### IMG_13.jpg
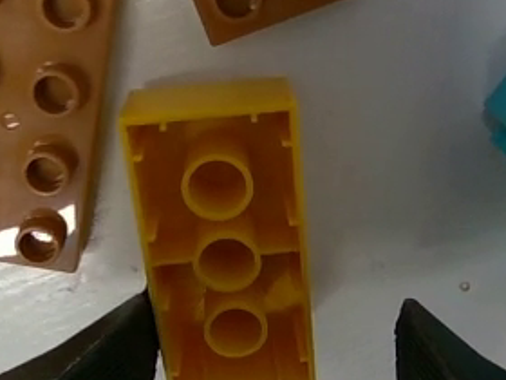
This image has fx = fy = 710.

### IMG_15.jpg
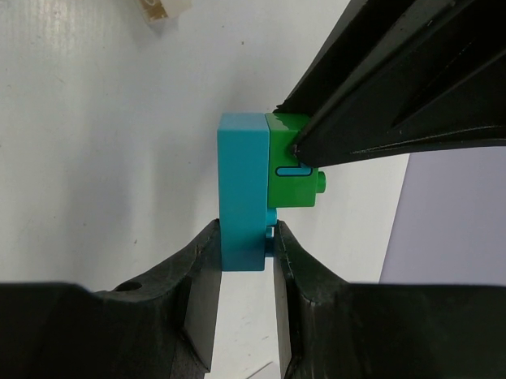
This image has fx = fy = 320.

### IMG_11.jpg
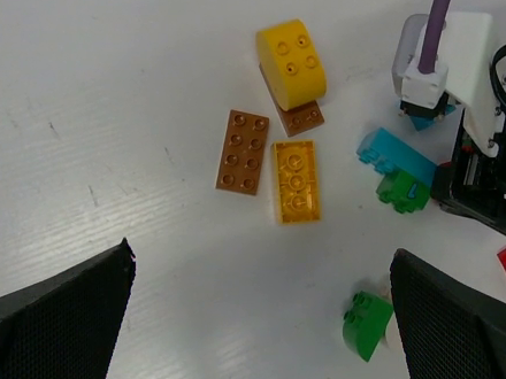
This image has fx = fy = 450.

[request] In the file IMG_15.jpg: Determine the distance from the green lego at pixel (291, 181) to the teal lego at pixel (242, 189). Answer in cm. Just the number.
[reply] 1.9
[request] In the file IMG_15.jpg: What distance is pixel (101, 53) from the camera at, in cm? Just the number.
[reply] 19.9
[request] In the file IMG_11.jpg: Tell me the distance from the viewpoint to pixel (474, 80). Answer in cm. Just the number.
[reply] 21.8
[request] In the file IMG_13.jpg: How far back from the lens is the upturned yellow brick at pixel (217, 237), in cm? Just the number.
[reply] 13.2
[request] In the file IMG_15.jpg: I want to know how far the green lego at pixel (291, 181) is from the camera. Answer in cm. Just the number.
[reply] 12.2
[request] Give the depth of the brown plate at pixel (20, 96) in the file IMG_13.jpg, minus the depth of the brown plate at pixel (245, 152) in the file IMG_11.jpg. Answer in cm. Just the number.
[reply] -21.8
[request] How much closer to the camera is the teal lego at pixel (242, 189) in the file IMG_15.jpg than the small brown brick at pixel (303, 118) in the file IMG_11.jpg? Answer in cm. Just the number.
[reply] 24.0
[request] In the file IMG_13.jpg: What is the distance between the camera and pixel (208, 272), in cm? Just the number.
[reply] 13.6
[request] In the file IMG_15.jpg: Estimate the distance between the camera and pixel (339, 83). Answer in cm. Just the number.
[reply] 13.8
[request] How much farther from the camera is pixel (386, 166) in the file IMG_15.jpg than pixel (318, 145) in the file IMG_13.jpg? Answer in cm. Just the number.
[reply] 35.6
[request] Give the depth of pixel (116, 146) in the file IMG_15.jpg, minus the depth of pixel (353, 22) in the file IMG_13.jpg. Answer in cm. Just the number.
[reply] 7.8
